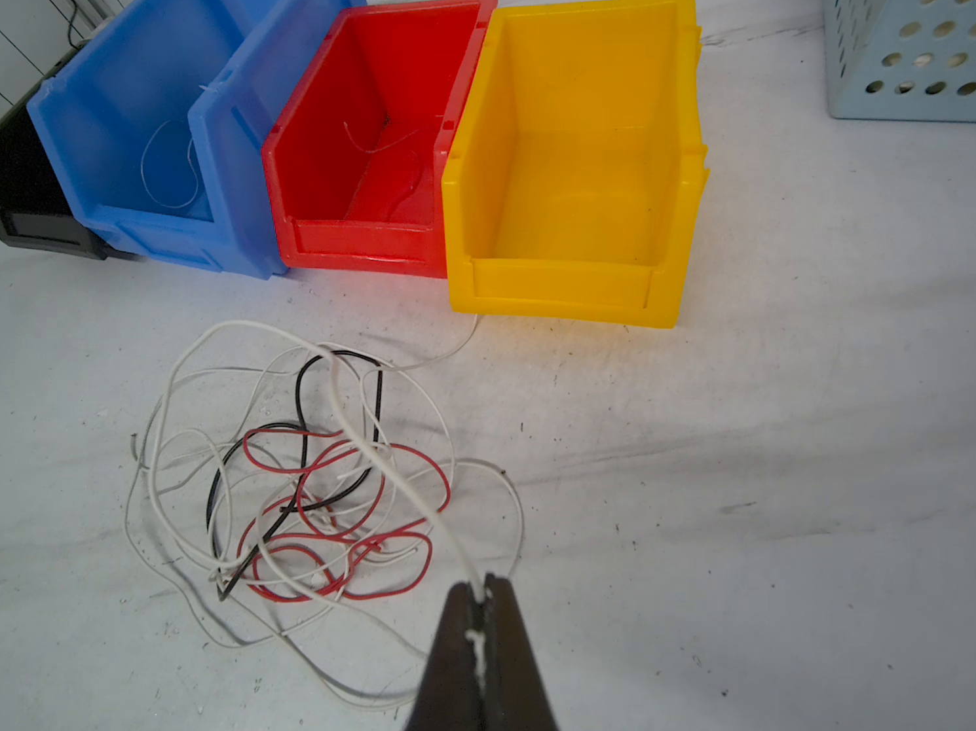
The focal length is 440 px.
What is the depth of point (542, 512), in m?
0.220
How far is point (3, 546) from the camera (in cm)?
27.0
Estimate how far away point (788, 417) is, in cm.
21.7
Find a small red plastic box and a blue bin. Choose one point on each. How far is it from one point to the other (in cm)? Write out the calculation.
Small red plastic box: at (355, 150), depth ≈ 34.2 cm
Blue bin: at (154, 118), depth ≈ 34.1 cm
Gap in the image plane ≈ 15.7 cm
Depth gap = 34.2 - 34.1 = 0.1 cm
Distance = √(gap in the image plane² + depth gap²) = √(15.7² + 0.1²) = 15.7 cm
